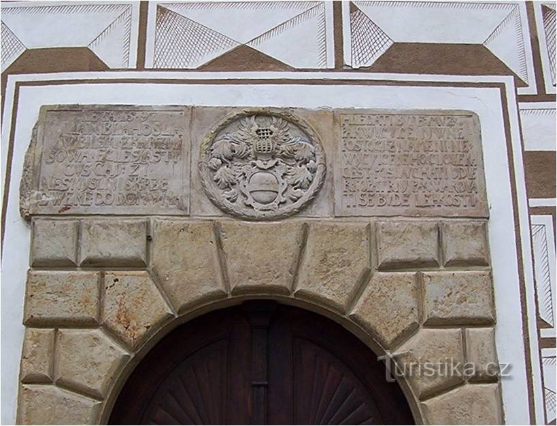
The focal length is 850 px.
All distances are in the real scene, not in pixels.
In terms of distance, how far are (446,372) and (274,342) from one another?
72cm

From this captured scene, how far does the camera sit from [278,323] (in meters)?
3.59

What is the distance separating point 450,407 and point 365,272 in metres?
0.61

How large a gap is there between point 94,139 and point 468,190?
5.18 ft

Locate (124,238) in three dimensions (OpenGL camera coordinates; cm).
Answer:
(-62, -10, -343)

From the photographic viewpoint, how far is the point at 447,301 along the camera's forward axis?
3.37 meters

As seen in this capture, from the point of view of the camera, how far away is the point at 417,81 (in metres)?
3.70

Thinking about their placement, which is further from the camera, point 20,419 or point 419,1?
point 419,1

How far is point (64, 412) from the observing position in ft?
10.6

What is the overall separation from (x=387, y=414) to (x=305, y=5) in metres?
1.82

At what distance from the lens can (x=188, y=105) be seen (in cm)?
363

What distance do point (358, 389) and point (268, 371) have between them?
14.8 inches

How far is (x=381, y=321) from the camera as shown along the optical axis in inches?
132

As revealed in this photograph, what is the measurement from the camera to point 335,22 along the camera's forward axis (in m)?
3.80

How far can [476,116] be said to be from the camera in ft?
12.0

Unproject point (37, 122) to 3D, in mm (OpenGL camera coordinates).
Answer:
(-1021, 384, -3623)

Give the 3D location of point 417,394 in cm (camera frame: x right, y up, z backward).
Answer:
(53, -69, -327)

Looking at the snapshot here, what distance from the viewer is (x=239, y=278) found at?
11.1 feet

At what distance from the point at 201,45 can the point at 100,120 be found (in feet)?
1.84
